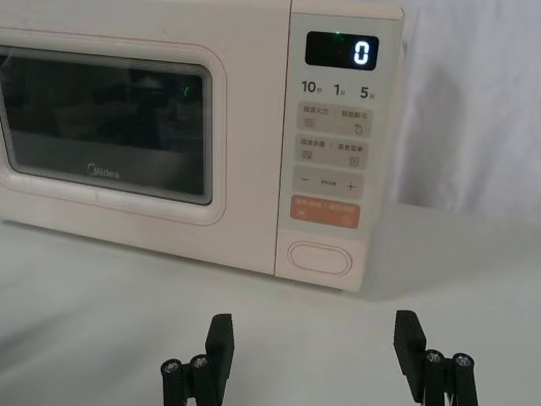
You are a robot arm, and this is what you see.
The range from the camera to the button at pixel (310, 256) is 36.8 centimetres.
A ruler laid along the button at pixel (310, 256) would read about 5.7 centimetres.
